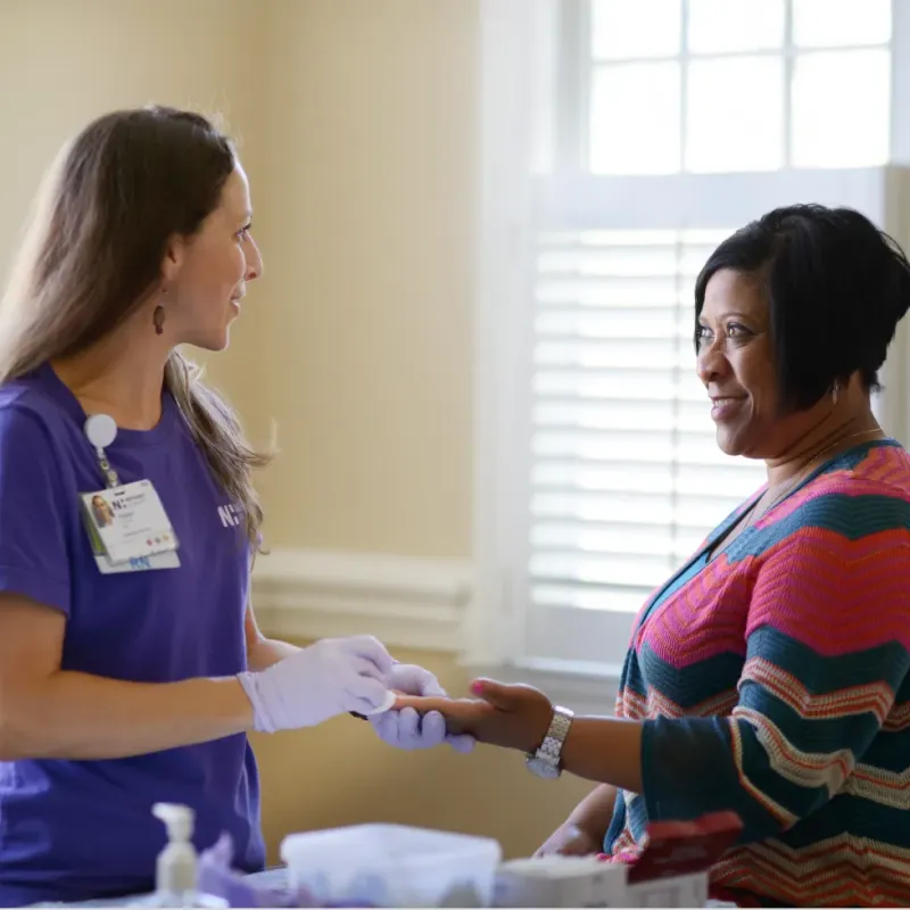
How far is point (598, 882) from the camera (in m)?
2.281
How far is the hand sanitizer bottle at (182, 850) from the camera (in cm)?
227.9
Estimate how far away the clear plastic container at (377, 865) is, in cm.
227.0
